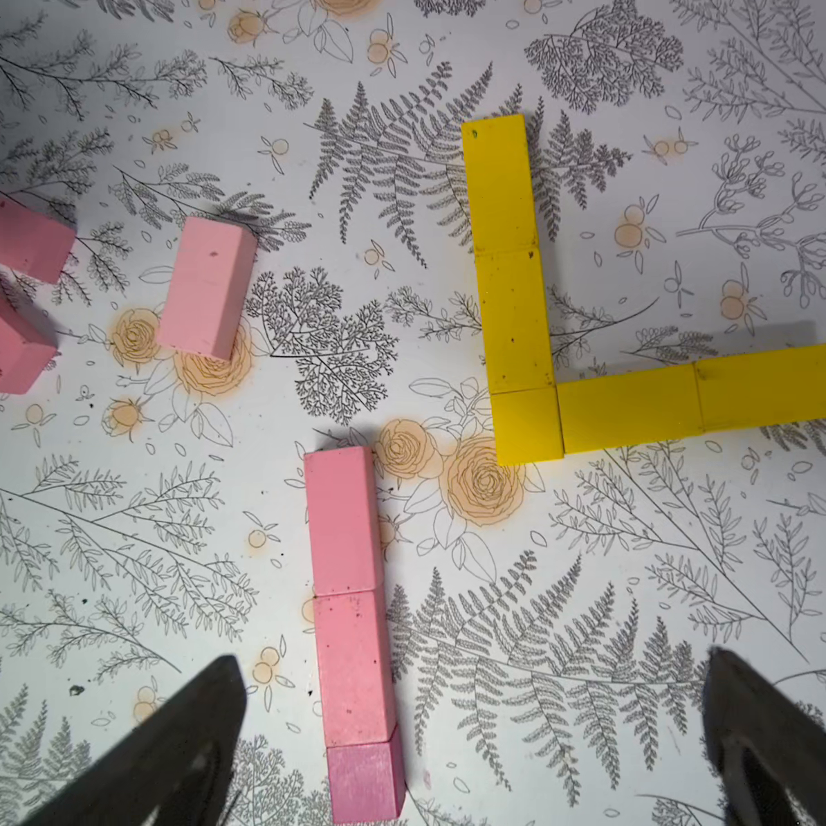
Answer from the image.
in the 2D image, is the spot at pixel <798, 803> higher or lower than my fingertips The spot at pixel <798, 803> is lower in the 2D image.
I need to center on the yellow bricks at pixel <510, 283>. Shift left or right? From what I can see, right.
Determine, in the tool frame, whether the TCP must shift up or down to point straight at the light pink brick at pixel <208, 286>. It's up.
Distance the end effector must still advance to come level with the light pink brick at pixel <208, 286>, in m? 0.163 m forward.
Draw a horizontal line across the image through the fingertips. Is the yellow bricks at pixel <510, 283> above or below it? The yellow bricks at pixel <510, 283> appears above the fingertips in the image.
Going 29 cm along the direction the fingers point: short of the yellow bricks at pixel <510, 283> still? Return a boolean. false
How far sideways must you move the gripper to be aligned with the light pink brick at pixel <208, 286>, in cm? I'd say 12.8 cm left.
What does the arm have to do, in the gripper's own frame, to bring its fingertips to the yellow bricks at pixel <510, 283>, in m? It's 0.017 m right, 0.042 m up and 0.154 m forward.
